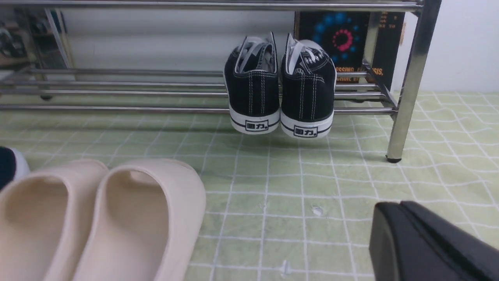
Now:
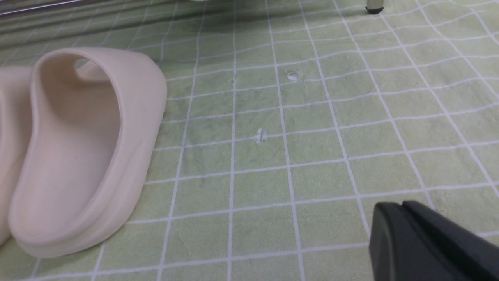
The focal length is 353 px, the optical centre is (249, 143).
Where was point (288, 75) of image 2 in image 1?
[313, 209]
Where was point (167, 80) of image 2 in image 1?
[206, 192]
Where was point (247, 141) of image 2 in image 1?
[272, 272]
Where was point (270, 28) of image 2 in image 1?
[300, 157]
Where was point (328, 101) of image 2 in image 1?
[348, 244]
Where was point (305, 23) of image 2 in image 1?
[331, 159]
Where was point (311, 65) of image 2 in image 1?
[334, 203]
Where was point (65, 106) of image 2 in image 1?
[119, 209]
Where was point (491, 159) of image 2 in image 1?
out of view
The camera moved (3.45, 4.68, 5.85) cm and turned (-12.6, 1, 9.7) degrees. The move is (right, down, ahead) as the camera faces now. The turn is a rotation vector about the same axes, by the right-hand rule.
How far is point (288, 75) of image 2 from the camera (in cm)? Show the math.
In image 1: (313, 209)
Lens distortion: small
With the camera's turn undone = (313, 209) rotated by (12.6, -1, -9.7) degrees = (309, 120)
Parallax in y = 120 - 75 = 45 px
Pixels from centre = 120 - 143 = -23 px
Depth = (focal length * move down - pixels from centre * move ahead) / parallax = (353 * 4.68 - (-23) * 5.85) / 45 = (1652.04 - (-134.55)) / 45 = 1786.59 / 45 = 39.7 cm
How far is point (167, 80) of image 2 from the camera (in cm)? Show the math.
In image 1: (206, 192)
Lens distortion: small
With the camera's turn undone = (206, 192) rotated by (12.6, -1, -9.7) degrees = (202, 121)
Parallax in y = 121 - 80 = 41 px
Pixels from centre = 121 - 143 = -22 px
Depth = (focal length * move down - pixels from centre * move ahead) / parallax = (353 * 4.68 - (-22) * 5.85) / 41 = (1652.04 - (-128.7)) / 41 = 1780.74 / 41 = 43.4 cm
